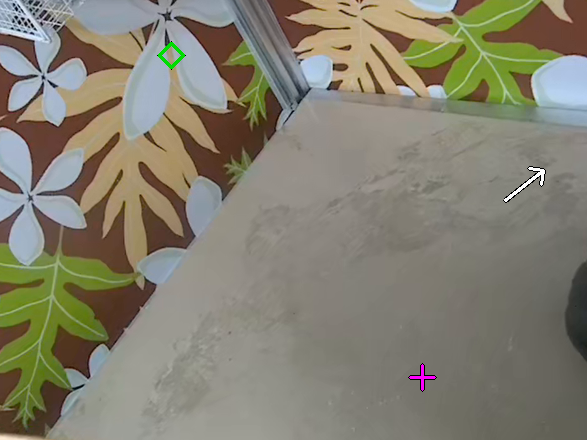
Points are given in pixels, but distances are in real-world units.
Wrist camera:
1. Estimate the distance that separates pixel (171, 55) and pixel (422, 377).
50.5 cm
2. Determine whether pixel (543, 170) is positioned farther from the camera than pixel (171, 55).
no
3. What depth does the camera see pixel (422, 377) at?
48.7 cm
